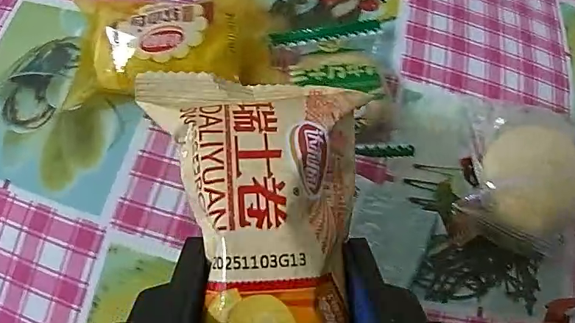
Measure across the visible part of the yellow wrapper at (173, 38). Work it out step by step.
Real size ~ 9.3 cm
Endpoints: (84, 46), (267, 31)
Apparent size = sqrt((267 - 84)**2 + (46 - 31)**2) = 184 px
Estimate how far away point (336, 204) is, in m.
0.11
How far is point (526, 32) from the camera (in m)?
0.27
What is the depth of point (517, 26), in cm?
27.5
